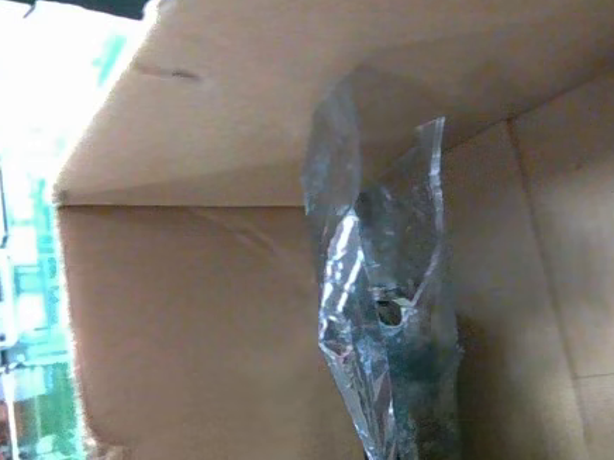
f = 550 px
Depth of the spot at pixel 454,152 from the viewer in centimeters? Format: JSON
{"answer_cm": 26.4}
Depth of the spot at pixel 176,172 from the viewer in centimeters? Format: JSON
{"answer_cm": 23.1}
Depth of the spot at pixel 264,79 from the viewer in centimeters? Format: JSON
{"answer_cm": 17.1}
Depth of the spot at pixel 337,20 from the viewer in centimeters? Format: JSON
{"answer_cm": 14.6}
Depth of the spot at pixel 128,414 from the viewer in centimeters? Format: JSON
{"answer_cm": 23.0}
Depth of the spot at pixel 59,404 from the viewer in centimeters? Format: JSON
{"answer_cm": 467.7}
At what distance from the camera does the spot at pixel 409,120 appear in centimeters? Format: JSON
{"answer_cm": 22.0}
